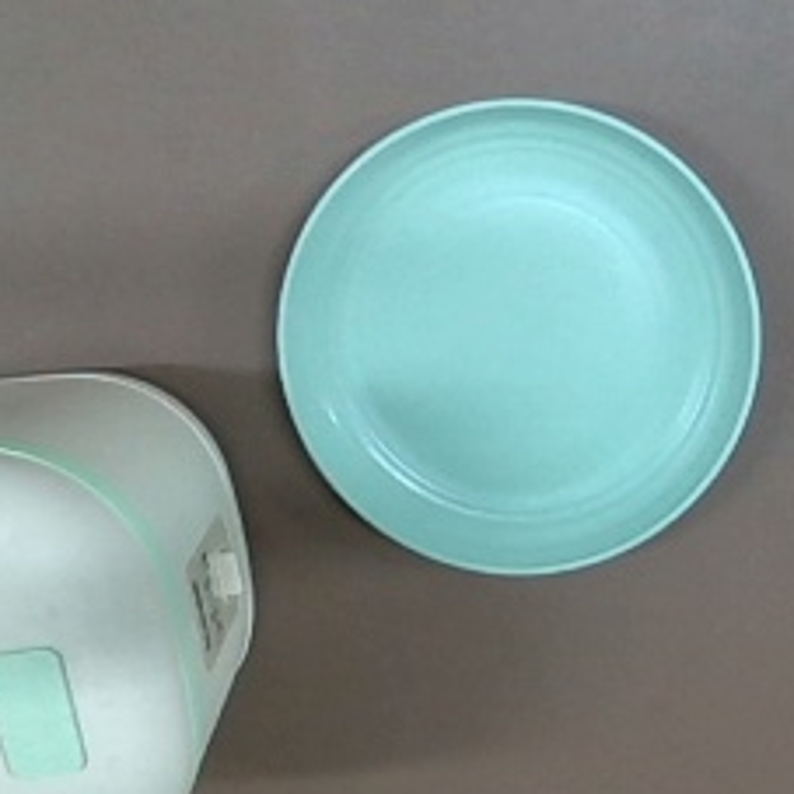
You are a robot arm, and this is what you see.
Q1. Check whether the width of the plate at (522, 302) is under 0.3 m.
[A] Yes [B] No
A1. A

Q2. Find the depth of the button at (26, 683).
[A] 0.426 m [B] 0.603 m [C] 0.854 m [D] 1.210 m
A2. A

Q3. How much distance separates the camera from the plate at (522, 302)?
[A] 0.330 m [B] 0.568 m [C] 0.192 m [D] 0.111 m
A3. B

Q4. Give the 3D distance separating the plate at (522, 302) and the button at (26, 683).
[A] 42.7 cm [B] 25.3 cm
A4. B

